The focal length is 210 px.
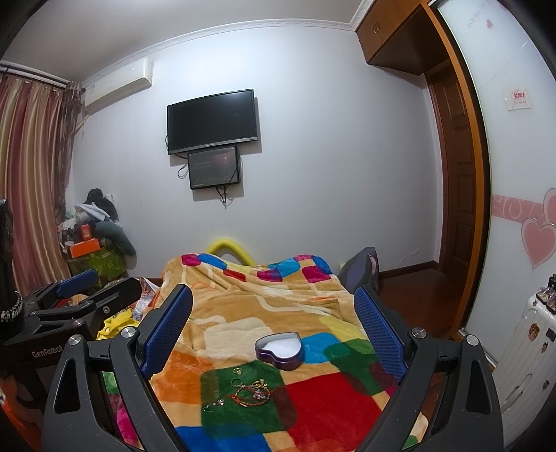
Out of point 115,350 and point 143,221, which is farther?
point 143,221

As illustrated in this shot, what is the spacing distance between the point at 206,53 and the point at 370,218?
2.091m

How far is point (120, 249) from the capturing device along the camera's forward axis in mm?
1604

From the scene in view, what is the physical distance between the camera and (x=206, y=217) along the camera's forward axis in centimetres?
167.5

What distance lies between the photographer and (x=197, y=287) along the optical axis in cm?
79.6

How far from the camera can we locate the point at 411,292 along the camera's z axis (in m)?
1.500

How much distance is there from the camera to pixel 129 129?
1.503 meters

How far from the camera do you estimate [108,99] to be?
1.383 m

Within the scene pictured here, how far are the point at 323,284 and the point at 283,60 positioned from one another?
69.87 inches

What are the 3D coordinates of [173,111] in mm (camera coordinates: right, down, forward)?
(-785, -964, 1419)

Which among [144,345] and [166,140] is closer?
[144,345]

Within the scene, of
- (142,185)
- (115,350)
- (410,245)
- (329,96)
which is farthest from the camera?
(410,245)

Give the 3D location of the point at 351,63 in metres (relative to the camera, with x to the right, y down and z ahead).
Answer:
(0.730, -1.507, 1.410)

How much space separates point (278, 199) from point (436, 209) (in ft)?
5.295

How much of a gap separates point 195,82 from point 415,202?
2.247 m

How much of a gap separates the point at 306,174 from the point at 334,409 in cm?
156.2

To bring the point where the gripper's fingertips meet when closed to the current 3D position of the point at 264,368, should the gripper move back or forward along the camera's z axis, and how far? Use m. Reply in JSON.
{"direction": "forward", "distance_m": 0.224}

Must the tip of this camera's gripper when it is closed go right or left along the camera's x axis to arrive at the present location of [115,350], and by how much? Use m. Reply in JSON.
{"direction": "left", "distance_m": 0.066}

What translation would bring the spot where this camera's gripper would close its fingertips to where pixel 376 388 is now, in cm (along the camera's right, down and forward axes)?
(18.3, 24.0, 13.5)

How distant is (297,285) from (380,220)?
1212 mm

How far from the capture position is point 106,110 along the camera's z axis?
144.0 cm

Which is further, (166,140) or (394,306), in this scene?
(166,140)

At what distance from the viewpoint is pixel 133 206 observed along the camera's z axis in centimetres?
164.3

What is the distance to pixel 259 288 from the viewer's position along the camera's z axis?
85.5cm

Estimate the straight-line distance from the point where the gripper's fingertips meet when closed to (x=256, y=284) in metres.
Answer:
0.806

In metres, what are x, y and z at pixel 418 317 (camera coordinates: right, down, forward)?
(1.054, 0.623, 1.172)

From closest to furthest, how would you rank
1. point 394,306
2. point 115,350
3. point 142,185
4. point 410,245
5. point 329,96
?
point 115,350 → point 394,306 → point 329,96 → point 142,185 → point 410,245
